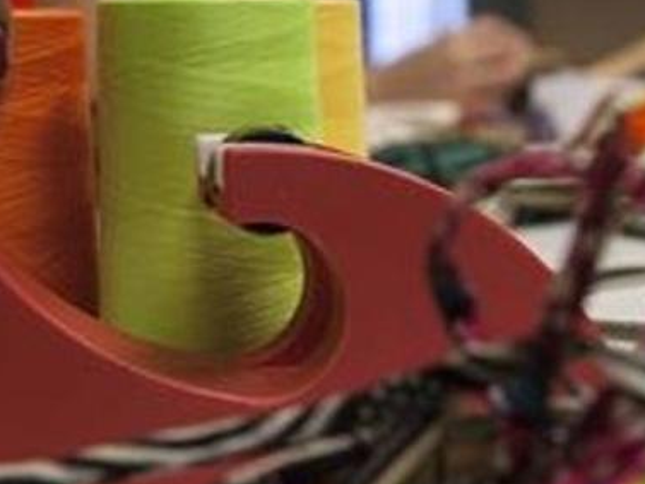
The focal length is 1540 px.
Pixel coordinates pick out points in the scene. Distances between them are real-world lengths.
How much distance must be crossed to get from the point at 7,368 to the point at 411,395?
140 millimetres

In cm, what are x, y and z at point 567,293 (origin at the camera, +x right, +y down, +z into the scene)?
(5, 1, 29)

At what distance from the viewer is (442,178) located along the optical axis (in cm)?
85

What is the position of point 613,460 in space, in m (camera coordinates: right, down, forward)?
(0.05, 0.04, 0.28)

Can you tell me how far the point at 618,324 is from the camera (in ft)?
1.82

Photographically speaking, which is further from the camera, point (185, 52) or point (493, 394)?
point (185, 52)

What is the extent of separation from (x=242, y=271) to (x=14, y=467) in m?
0.15

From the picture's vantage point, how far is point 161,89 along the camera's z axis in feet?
1.50

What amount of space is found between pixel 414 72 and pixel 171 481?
42.8 inches

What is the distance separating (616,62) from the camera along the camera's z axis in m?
1.54

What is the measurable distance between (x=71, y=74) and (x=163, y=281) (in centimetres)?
8

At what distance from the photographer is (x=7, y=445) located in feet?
1.38

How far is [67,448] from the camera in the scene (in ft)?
1.38

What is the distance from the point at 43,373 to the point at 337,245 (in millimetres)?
87

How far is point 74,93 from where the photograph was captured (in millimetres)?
493

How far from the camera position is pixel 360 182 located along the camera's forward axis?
1.36ft

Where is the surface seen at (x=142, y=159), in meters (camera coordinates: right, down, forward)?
(-0.05, -0.02, 0.46)

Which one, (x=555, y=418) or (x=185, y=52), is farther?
(x=185, y=52)

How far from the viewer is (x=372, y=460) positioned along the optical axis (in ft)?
1.07

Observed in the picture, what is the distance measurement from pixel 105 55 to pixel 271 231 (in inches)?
3.2
